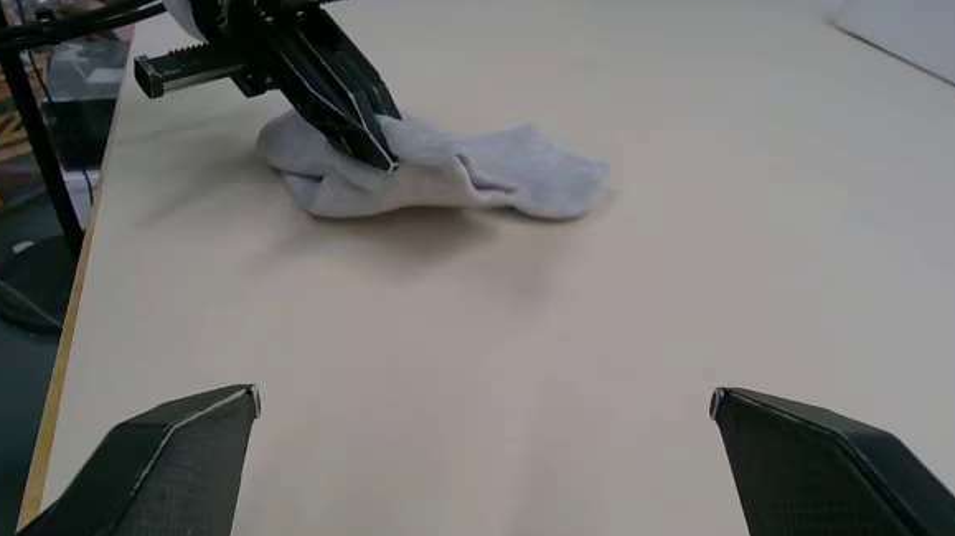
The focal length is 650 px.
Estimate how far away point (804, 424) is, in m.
0.078
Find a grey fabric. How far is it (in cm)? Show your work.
Position in the image: (512, 169)
Edges: (270, 163), (607, 173)
Size in pixels = sqrt((607 - 270)**2 + (173 - 163)**2) = 337 px
Actual size ~ 17.4 cm
Distance from the camera = focal length * actual size / size in pixels = 650 * 17.4 / 337 = 33.6 cm
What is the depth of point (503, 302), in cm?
25.7
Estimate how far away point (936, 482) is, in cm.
6.5
